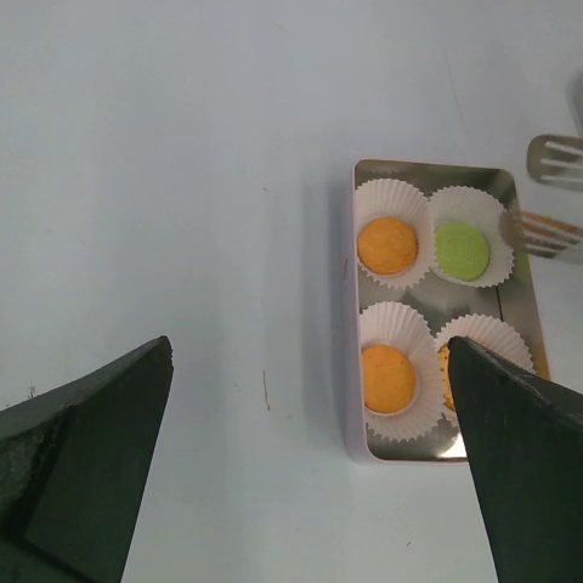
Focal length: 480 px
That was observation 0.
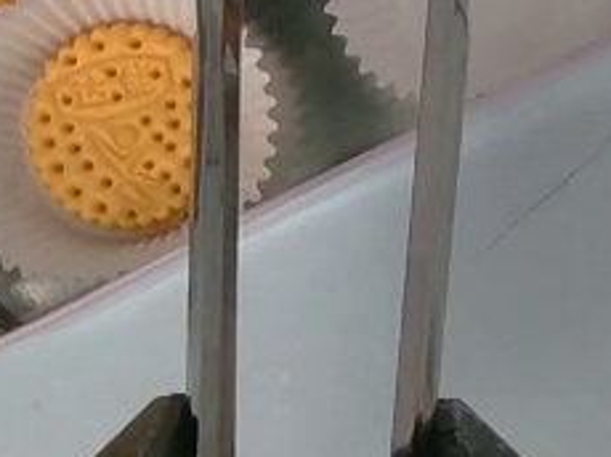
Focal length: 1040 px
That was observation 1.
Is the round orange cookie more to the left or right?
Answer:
left
